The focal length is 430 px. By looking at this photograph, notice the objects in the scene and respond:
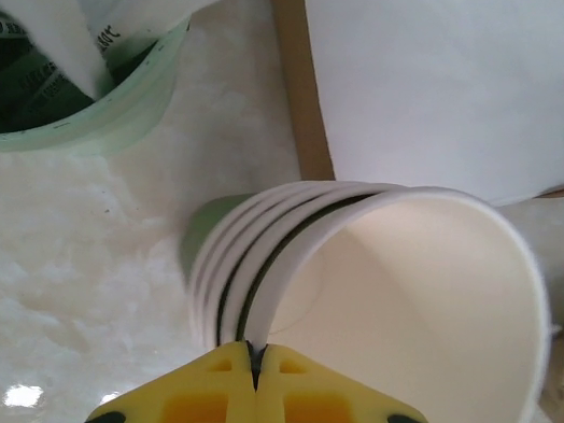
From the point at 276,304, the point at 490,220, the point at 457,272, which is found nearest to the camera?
the point at 276,304

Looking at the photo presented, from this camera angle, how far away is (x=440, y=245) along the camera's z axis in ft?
0.454

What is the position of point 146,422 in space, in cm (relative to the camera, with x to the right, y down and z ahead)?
(-2.0, 3.1, 6.1)

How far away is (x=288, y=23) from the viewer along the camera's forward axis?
0.770 feet

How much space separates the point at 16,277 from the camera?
0.773 ft

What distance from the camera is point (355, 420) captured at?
65 millimetres

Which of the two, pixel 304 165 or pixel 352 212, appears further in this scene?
pixel 304 165

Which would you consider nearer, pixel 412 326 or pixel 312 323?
pixel 412 326

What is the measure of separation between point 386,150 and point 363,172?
0.020 metres

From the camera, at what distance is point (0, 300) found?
0.769 ft

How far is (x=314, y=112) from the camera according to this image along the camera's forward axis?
0.224 m

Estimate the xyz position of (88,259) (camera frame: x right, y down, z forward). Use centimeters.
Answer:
(-11.6, 2.9, 24.6)

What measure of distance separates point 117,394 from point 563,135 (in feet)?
1.075

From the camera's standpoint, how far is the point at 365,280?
180 millimetres

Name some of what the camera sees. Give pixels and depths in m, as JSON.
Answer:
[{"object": "top cup", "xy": [422, 307], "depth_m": 0.155}]

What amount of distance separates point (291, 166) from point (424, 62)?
99 millimetres

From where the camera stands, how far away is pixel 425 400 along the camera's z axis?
0.464ft

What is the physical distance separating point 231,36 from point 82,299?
184 mm
